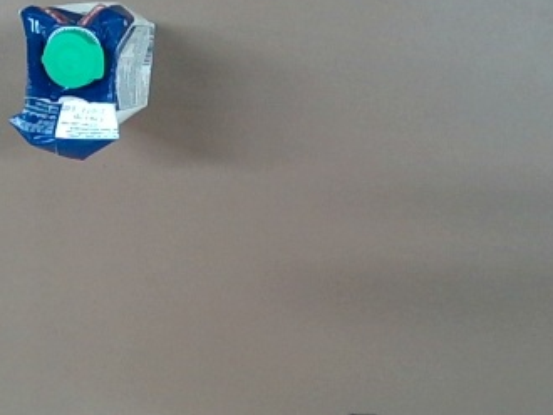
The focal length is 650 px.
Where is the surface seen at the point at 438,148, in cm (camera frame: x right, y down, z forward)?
(13.9, -5.2, 58.2)

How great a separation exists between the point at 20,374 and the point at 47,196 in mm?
179

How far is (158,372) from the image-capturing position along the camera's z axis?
61.1 cm

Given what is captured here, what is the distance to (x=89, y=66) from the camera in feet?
1.131

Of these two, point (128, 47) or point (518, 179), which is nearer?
point (128, 47)

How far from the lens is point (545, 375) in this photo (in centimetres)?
65.5

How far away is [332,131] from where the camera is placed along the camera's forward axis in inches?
22.36

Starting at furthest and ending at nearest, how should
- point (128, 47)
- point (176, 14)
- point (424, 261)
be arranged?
point (424, 261), point (176, 14), point (128, 47)

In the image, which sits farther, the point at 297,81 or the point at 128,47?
the point at 297,81

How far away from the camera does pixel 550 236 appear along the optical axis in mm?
617

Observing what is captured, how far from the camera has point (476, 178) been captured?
1.948 ft

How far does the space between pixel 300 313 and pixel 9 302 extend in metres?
0.270

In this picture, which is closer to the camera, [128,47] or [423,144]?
[128,47]

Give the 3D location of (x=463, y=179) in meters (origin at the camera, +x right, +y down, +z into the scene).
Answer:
(0.163, -0.025, 0.593)

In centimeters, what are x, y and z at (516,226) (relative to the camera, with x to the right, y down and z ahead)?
(21.5, 1.7, 61.0)

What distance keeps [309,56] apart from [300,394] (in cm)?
31.9

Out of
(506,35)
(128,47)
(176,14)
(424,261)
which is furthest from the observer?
(424,261)

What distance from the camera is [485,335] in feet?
2.089

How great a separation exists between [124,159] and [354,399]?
318 mm

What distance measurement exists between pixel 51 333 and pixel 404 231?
1.111ft

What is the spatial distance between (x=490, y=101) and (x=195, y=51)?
256 mm

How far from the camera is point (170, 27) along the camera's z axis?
0.528 m

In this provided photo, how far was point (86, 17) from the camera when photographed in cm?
35.7
